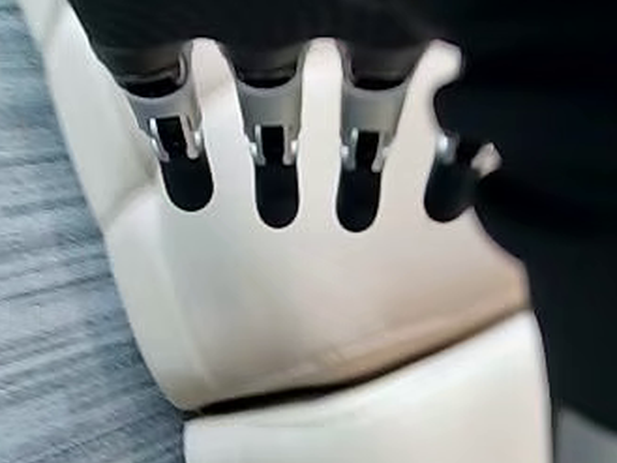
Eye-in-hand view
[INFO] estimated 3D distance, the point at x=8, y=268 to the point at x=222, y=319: 0.286 meters
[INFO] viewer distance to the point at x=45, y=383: 0.595 meters
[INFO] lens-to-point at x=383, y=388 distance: 0.355 meters
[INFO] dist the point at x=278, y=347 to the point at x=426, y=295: 0.109 meters
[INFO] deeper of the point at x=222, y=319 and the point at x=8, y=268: the point at x=8, y=268
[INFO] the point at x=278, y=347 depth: 0.387 meters
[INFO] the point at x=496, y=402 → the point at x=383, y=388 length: 0.070 meters
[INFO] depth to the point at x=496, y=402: 0.342 meters
